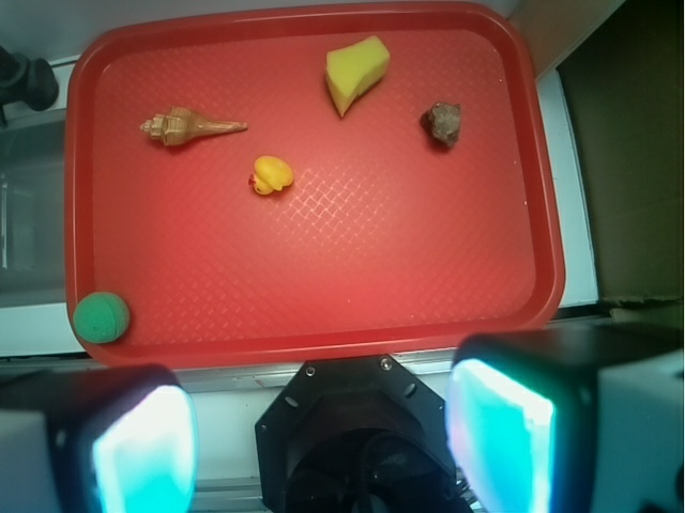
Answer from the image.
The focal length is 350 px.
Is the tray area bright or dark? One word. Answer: Bright
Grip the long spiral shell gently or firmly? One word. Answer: Gently
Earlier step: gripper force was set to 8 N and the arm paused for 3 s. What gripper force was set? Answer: 8 N
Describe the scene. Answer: A red tray holds a spiral shell, a yellow rubber duck, a yellow wedge-shaped piece, a small rough brownish-grey object and a green ball. The ball is in the near left corner, while the other items are spread over the far half. Black gripper parts with glowing bluish-white surfaces are at the bottom of the view.
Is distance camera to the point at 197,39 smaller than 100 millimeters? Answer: no
